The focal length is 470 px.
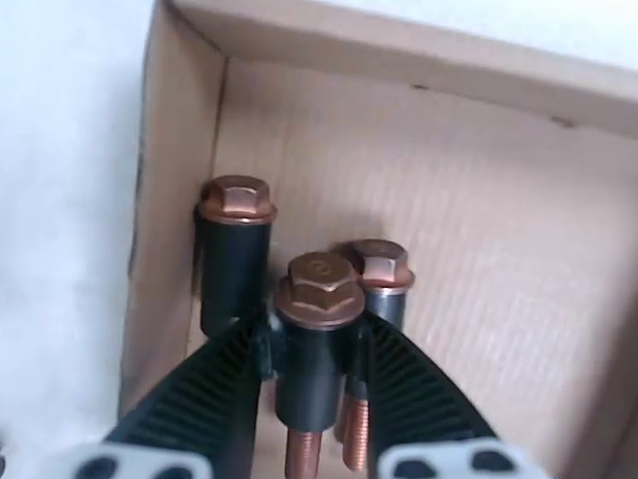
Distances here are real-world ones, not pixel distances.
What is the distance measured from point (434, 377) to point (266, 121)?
80 millimetres

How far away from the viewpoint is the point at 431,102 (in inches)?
5.03

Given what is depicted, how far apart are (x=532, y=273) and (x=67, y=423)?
0.152 metres

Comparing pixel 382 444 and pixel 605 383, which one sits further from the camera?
pixel 605 383

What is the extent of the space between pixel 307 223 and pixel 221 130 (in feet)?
0.116

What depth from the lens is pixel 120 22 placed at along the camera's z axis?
122 mm

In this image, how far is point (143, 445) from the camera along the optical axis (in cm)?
8.1

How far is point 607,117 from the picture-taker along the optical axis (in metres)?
0.107

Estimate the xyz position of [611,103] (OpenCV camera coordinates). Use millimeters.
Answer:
(56, -26, 90)

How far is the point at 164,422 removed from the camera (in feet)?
0.286

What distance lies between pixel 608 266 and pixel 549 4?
0.075 metres

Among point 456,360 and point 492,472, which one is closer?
point 492,472

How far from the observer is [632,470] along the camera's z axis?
0.469 feet

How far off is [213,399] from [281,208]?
6.1cm

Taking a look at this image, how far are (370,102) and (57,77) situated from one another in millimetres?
83

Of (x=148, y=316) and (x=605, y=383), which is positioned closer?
(x=148, y=316)

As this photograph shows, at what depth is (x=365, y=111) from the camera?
12.9 cm

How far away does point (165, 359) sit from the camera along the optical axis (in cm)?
13.5

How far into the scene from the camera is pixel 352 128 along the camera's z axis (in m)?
0.131

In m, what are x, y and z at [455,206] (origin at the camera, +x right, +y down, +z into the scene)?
(0.039, -0.010, 0.135)

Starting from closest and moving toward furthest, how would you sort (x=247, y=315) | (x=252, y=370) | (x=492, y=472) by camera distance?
(x=492, y=472)
(x=252, y=370)
(x=247, y=315)

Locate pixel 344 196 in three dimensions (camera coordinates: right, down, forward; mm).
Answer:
(7, -12, 136)

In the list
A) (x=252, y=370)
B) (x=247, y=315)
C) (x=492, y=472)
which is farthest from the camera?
(x=247, y=315)
